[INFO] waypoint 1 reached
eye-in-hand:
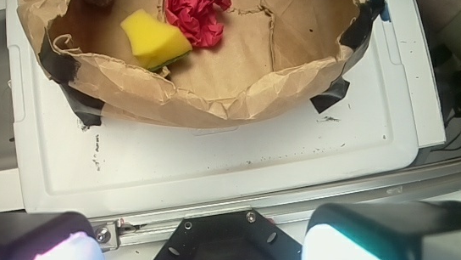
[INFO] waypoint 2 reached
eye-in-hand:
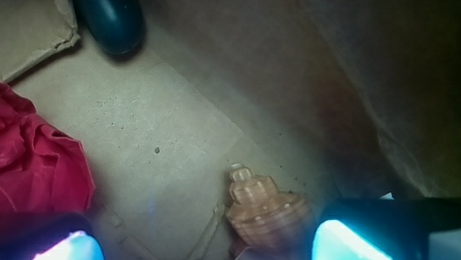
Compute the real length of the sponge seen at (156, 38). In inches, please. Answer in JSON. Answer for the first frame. {"answer_in": 2.3}
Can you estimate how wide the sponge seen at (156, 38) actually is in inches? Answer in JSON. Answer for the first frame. {"answer_in": 1.6}
